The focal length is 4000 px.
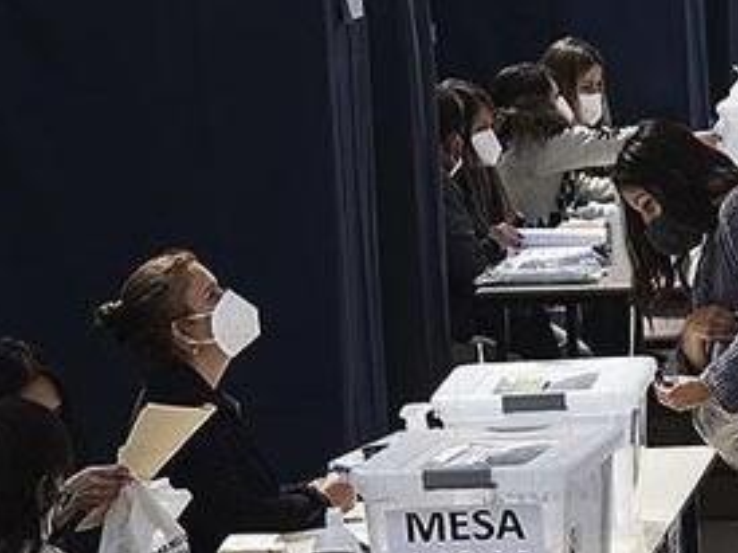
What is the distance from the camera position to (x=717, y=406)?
9.05 meters

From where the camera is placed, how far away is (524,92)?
14.4 meters

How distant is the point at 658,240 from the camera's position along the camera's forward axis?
9.28 m

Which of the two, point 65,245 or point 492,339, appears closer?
point 65,245

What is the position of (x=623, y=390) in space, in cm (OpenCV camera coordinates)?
(57, 25, 890)

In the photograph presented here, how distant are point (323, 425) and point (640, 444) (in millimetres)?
1225

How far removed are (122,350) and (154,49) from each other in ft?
2.56

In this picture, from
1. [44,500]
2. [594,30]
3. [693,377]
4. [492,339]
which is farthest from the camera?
[594,30]

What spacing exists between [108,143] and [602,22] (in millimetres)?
6404

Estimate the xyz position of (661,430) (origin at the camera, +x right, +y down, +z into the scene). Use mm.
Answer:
(996, 525, 13600)

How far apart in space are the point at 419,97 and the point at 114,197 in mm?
1639

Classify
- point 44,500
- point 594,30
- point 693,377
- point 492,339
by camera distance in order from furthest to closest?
point 594,30
point 492,339
point 693,377
point 44,500

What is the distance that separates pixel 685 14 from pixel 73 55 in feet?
21.5

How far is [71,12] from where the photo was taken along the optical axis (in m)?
10.0

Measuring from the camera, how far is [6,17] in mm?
10059

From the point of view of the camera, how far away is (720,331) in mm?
9231

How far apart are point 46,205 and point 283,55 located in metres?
0.72

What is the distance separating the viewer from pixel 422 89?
1155cm

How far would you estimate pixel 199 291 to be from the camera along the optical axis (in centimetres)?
906

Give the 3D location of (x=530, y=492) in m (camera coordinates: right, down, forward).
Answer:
(0.32, 0.43, 8.01)

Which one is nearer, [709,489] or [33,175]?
[33,175]

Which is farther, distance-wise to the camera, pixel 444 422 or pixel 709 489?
pixel 709 489

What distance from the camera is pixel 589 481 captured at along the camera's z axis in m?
8.23
